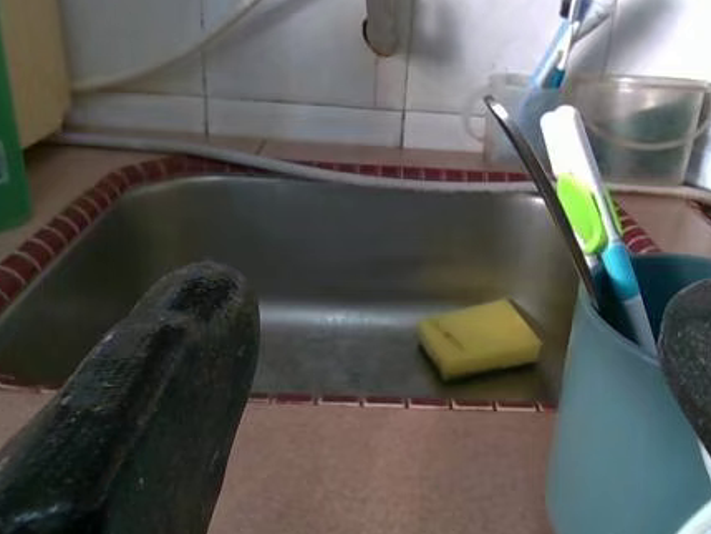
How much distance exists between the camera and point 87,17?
0.61 metres

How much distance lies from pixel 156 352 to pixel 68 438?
0.045ft

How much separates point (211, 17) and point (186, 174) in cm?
15.3

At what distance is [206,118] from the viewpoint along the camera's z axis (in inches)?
25.68

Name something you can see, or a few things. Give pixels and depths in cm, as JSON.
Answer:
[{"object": "toothbrush", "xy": [587, 209], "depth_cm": 19.5}, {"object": "metal handle", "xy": [551, 198], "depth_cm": 20.0}, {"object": "yellow sponge", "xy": [479, 335], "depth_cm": 58.4}]

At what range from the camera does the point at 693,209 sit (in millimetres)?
537

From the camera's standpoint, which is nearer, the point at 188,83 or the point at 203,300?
the point at 203,300

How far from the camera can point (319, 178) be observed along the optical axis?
579 millimetres

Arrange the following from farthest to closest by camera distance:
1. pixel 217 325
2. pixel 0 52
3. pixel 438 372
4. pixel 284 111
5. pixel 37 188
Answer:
pixel 284 111
pixel 438 372
pixel 37 188
pixel 0 52
pixel 217 325

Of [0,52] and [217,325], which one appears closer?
[217,325]

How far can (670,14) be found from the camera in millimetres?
596

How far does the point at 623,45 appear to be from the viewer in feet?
2.00

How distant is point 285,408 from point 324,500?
5.4cm

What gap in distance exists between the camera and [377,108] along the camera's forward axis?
64.5 cm

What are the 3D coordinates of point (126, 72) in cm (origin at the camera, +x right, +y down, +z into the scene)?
(-21.0, -18.0, 62.9)

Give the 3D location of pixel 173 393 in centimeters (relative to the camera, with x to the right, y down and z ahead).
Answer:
(-1.9, 1.3, 7.2)

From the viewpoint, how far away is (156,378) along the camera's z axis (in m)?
0.07

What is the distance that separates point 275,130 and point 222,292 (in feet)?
1.91
